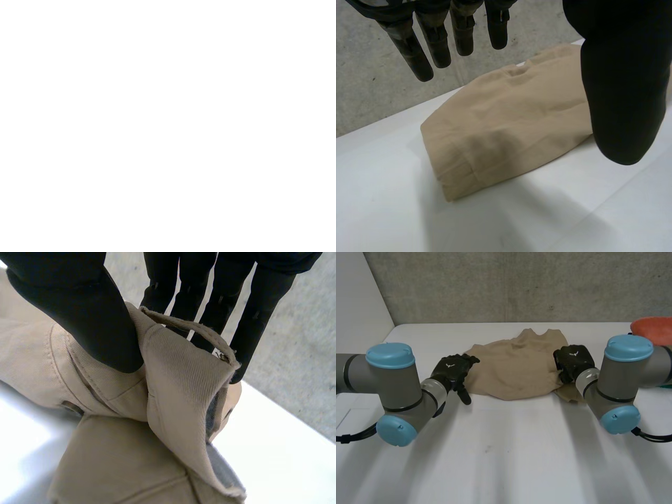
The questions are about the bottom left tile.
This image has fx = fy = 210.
From the viewpoint of this photo, point (268, 337) is 51.1 cm away.
Along the camera's viewing axis, point (268, 341) is 51.3 cm out.
Point (307, 423) is at a depth of 51.5 cm.
In camera coordinates, point (298, 365) has a depth of 49.6 cm.
The direct distance between point (268, 341) and point (307, 423) works out to 22.6 cm.
Straight-line distance, point (325, 364) to point (268, 337): 13.7 cm.
Going straight from point (298, 365) to point (278, 424) covers 15.7 cm.
